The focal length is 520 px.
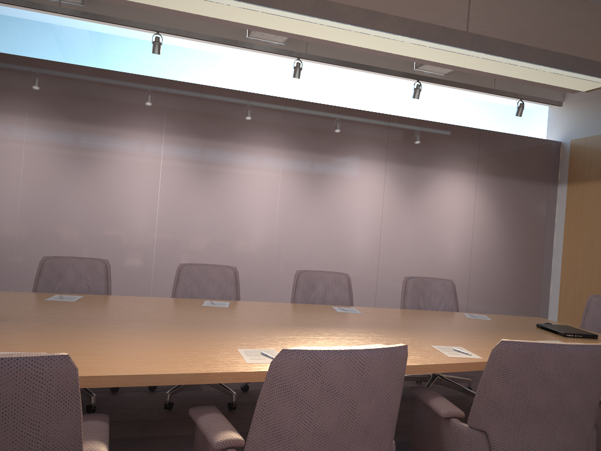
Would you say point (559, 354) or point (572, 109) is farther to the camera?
point (572, 109)

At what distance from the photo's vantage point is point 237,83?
7.14 meters

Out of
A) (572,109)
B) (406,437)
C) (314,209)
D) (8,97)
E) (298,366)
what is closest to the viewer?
(298,366)

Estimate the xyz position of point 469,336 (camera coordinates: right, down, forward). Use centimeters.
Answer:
(98, 64, 300)

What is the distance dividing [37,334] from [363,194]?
561cm

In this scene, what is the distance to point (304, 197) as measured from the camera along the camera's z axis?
712 cm

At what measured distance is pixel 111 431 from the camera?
310 cm

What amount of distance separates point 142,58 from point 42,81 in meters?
1.27

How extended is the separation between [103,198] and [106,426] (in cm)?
510

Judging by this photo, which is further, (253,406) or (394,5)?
(394,5)

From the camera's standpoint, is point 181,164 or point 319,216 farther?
point 319,216

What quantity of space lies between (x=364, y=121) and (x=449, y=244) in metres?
2.26

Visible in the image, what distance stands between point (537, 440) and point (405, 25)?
7.26 feet

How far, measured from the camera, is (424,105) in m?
8.04

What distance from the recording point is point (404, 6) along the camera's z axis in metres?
4.08

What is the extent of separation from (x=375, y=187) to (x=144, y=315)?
16.7 ft

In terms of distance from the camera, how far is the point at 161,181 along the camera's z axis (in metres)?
6.53

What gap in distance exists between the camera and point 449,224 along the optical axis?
309 inches

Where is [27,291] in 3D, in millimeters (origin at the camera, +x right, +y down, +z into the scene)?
(-3195, 772, 6087)

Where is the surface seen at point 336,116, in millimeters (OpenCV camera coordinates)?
(502, -1515, 7244)

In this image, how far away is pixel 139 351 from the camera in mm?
2086

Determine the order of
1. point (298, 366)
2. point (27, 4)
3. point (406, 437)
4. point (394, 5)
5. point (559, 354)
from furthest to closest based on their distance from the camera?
1. point (27, 4)
2. point (394, 5)
3. point (406, 437)
4. point (559, 354)
5. point (298, 366)

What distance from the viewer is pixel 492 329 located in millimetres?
3314
